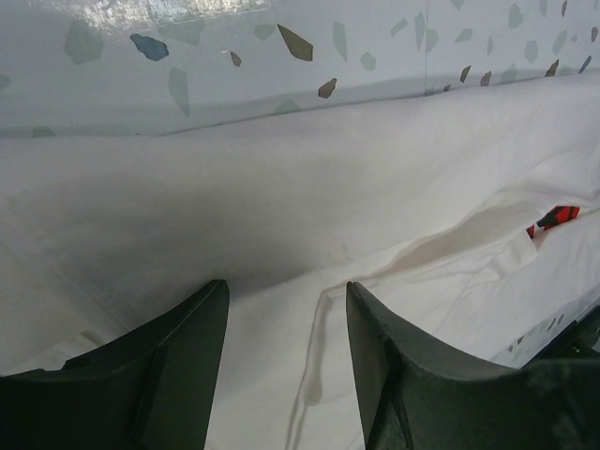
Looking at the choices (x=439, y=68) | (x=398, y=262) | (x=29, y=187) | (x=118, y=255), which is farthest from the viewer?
(x=398, y=262)

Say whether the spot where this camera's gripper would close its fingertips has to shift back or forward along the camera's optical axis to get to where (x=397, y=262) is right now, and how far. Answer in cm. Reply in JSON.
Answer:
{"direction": "forward", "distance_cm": 6.0}

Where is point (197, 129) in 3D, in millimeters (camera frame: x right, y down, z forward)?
(-39, -35, 130)

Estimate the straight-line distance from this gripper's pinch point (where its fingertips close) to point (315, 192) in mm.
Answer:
42

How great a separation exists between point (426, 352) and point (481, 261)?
0.20 m

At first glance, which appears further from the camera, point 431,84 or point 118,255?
point 431,84

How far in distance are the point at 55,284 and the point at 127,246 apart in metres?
0.03

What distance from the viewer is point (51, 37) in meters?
0.10

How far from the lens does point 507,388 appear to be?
0.131 ft

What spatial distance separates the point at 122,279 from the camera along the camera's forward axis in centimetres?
13.0

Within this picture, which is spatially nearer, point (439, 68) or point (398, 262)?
point (439, 68)

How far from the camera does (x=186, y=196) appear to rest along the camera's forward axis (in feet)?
0.42

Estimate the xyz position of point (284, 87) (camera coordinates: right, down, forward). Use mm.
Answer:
(-8, -55, 143)

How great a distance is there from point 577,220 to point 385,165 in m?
0.30

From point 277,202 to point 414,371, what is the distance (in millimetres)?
96

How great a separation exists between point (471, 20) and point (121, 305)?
0.21 m

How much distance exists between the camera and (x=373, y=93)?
0.17m

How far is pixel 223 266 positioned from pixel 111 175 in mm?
56

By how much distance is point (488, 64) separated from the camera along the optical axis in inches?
8.06

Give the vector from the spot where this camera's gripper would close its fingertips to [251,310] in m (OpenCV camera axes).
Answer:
(-0.016, 0.013, 0.018)

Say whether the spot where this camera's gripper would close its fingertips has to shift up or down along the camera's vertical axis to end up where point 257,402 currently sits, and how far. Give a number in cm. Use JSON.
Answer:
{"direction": "down", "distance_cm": 6.6}

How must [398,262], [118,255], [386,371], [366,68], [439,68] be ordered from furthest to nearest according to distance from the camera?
1. [398,262]
2. [439,68]
3. [366,68]
4. [118,255]
5. [386,371]

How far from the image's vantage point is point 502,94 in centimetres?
20.2

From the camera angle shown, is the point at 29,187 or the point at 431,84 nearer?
the point at 29,187

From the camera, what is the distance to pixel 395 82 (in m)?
0.17

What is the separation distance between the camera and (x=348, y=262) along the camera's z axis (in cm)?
18.7

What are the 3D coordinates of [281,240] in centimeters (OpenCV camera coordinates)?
(-1.0, 0.5, 15.7)
